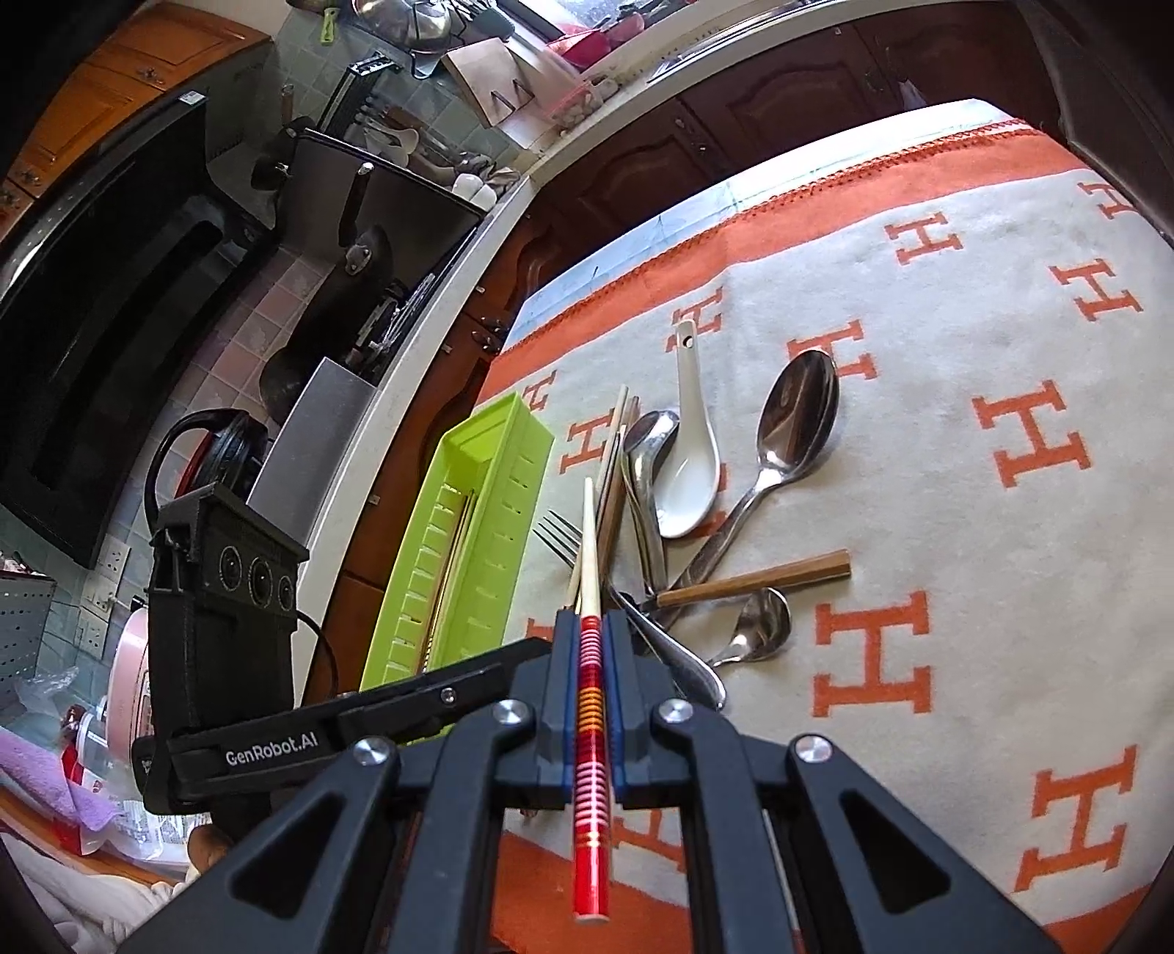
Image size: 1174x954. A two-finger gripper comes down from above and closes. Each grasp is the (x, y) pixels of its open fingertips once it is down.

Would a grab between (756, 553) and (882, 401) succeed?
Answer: No

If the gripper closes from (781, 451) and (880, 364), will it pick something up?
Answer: No

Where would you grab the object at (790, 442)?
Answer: [[756, 405], [853, 445]]

